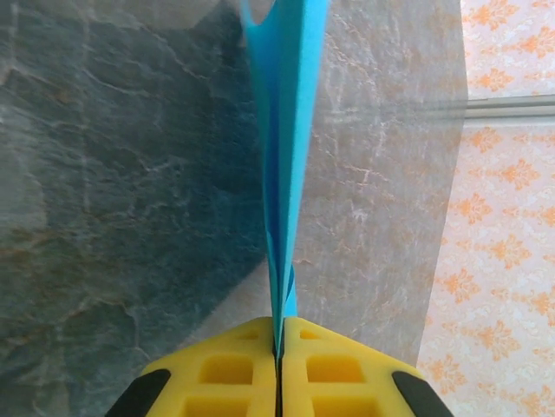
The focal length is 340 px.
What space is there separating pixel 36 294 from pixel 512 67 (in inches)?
27.51

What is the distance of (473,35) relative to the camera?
0.522m

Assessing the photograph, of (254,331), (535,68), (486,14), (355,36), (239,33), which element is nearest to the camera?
(254,331)

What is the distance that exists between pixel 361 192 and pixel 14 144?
20.5 centimetres

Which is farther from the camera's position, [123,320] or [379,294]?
[379,294]

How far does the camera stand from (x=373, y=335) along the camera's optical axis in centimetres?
30.5

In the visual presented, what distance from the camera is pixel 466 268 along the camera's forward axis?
0.577 m

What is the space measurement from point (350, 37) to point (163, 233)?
165 mm

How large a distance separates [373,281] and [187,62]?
0.236m

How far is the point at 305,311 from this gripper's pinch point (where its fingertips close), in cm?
10.6

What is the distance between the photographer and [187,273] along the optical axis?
0.393 ft

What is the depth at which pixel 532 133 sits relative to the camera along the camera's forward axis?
0.609 m

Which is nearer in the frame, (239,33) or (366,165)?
(239,33)

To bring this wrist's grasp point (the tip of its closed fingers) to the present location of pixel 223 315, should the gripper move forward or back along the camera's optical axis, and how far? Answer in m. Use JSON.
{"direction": "forward", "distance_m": 0.044}

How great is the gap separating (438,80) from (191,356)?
17.03 inches

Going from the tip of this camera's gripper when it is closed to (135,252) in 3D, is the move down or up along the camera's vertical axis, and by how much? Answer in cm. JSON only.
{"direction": "up", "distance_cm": 2.1}

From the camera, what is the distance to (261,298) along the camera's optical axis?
0.158 metres

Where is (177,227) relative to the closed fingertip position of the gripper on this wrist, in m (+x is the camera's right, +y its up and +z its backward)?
(-0.035, 0.028, -0.021)

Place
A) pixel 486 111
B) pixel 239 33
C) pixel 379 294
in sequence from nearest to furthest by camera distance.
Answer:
pixel 239 33 → pixel 379 294 → pixel 486 111

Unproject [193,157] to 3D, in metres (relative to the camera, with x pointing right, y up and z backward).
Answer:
(-0.030, 0.016, -0.116)

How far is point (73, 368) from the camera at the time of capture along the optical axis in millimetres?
91

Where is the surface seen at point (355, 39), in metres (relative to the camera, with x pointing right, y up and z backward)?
(0.046, 0.102, -0.208)

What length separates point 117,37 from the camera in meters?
0.090

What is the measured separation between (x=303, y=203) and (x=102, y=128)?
0.109 meters

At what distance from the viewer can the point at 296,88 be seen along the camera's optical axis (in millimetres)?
62

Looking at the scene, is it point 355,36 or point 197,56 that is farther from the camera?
point 355,36

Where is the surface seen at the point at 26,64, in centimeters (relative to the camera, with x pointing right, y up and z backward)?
(-5.7, 3.1, -7.5)
